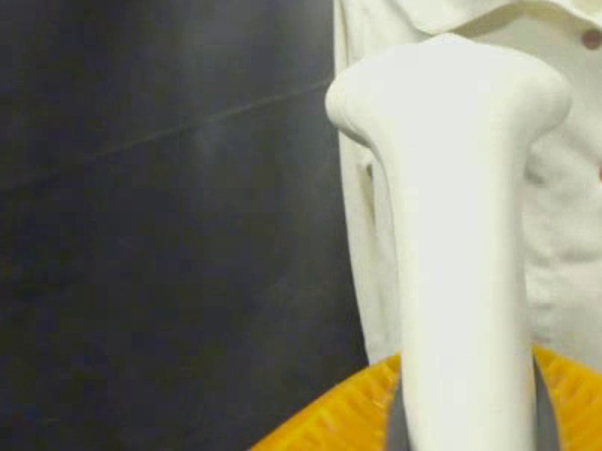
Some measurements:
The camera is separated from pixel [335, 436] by 103 millimeters.
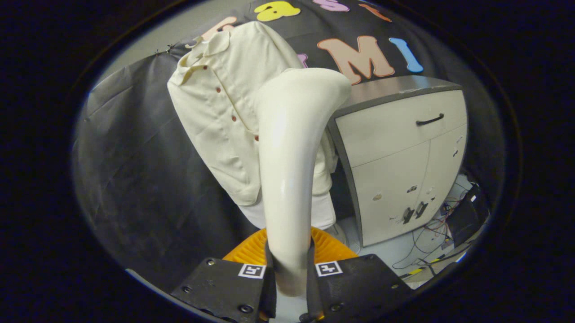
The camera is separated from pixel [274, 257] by 90 millimeters.
